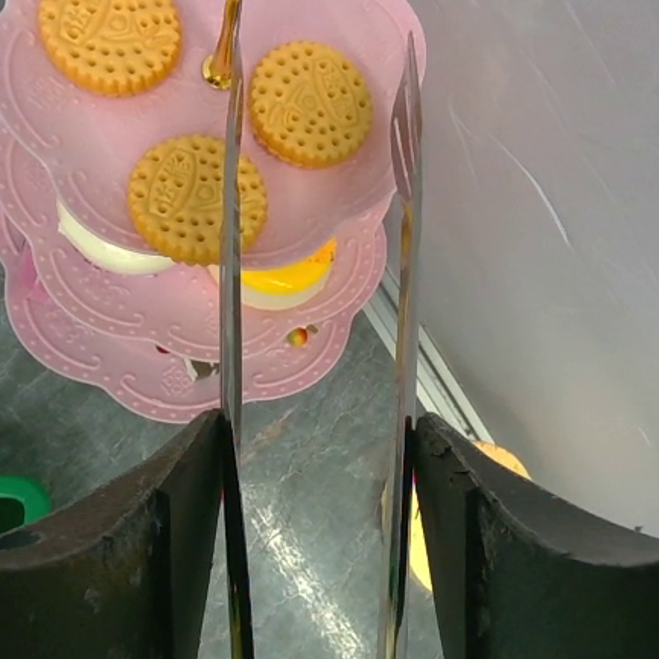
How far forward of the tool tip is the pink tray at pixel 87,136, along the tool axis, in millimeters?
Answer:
Close to 112 mm.
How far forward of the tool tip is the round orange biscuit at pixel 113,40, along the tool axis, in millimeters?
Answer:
Close to 135 mm.
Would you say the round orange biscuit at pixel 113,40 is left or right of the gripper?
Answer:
Going by the photo, left.
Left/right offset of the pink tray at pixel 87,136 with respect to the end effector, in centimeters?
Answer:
8.1 cm to the left or so.
